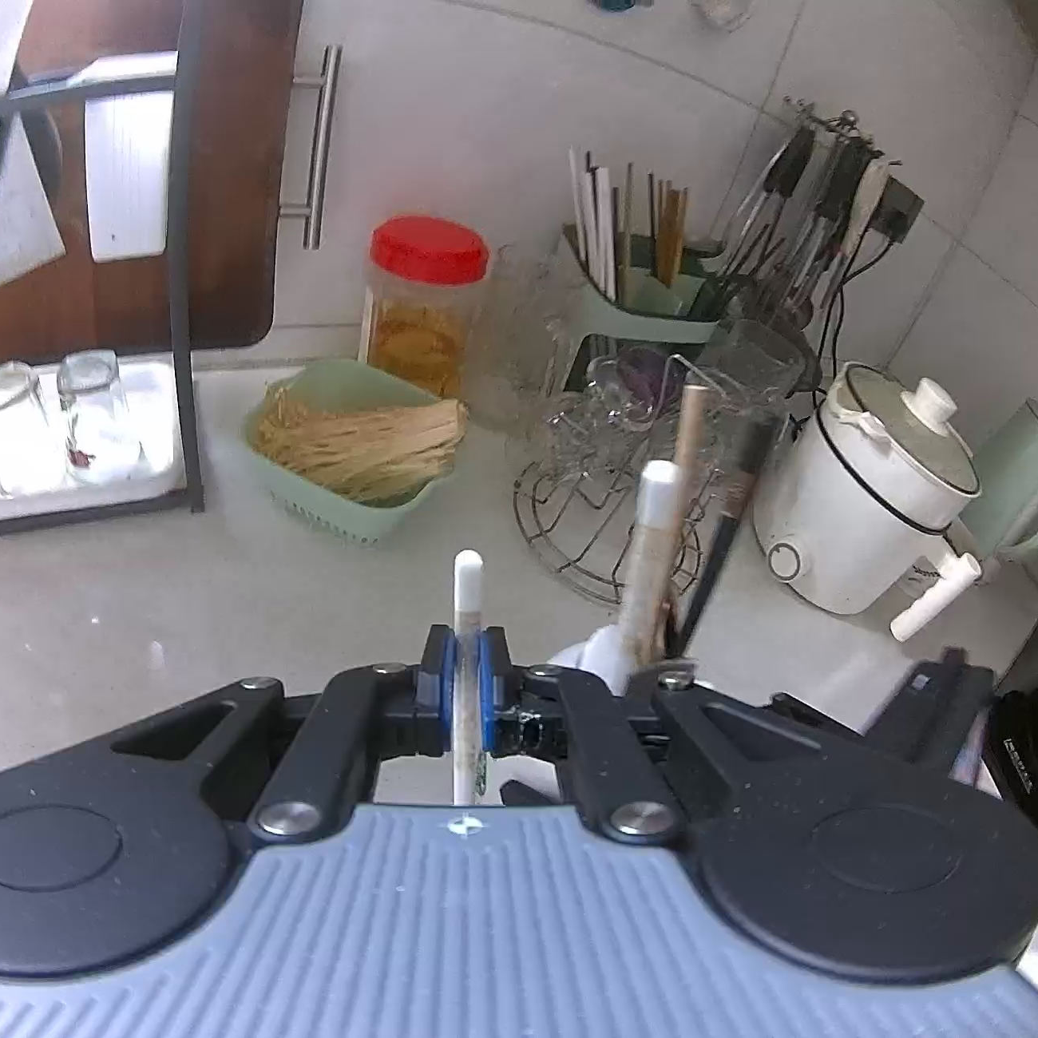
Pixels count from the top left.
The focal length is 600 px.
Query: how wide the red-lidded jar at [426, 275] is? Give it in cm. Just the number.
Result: 8.6
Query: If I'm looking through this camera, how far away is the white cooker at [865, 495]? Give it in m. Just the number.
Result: 0.402
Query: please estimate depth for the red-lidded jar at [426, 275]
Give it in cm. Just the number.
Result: 41.3
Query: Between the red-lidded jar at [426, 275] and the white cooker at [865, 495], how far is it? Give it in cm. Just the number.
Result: 38.1
